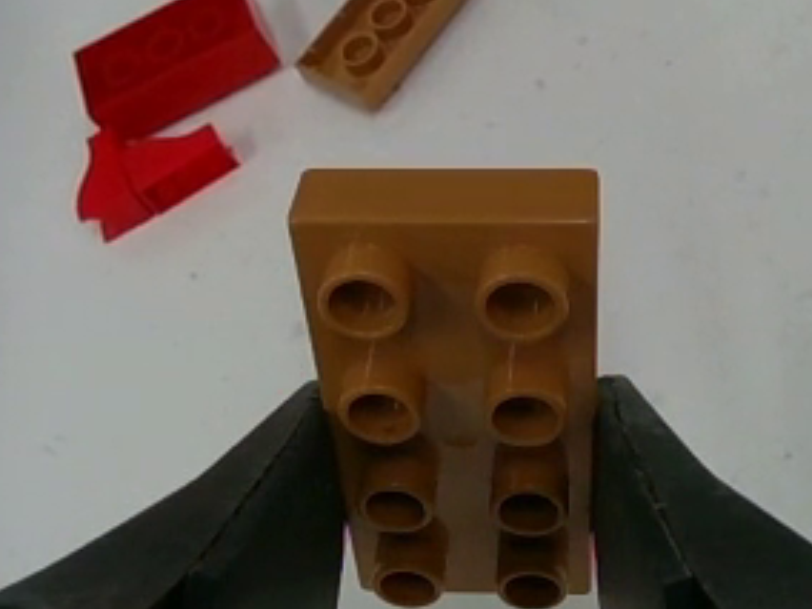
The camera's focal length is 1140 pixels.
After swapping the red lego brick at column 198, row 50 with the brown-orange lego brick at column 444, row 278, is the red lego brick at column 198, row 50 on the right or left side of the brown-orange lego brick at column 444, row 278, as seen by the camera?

right

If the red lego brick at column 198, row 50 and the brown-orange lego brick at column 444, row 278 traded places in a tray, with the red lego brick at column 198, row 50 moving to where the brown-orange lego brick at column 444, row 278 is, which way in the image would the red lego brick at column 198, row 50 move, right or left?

right

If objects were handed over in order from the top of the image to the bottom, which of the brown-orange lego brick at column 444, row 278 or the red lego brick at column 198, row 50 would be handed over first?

the red lego brick

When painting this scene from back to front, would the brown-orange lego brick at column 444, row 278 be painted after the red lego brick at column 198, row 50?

yes

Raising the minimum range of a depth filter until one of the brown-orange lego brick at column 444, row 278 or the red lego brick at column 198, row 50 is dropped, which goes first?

the brown-orange lego brick

